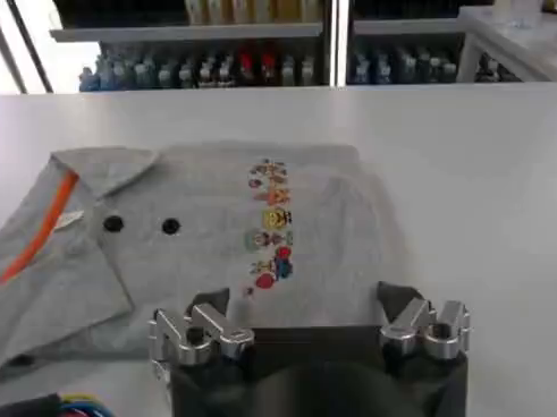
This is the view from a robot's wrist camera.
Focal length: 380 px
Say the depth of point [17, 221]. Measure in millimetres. approximately 305 millimetres
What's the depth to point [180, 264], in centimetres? approximately 25.7 centimetres
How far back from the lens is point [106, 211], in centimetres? approximately 29.3 centimetres
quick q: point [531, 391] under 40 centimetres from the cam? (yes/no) yes
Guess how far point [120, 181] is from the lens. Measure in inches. approximately 12.1 inches
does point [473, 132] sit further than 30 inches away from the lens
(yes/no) no
